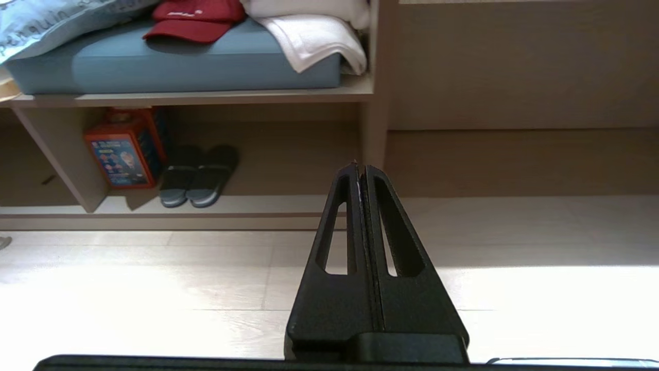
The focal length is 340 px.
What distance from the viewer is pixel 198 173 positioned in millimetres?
1032

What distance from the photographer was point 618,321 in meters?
0.765

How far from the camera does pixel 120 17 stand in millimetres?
749

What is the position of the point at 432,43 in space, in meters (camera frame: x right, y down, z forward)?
(0.353, -0.498, 1.144)

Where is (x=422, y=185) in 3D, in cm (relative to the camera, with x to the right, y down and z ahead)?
(31.4, -1.0, 112.2)

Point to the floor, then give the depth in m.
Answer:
(155, 288), 0.864 m

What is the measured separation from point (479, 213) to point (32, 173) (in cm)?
145.7

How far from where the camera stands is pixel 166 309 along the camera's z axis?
2.690ft

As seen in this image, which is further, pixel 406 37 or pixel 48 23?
pixel 406 37

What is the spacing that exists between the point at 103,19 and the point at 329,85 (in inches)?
20.10

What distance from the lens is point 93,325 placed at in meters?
0.793

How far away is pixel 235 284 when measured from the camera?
86.9 centimetres

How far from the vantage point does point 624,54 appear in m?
1.146

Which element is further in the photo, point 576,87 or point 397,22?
point 576,87

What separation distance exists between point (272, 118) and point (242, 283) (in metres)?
0.675

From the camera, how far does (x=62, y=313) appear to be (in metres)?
0.818

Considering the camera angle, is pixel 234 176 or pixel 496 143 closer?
pixel 234 176

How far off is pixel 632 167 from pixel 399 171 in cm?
81.1
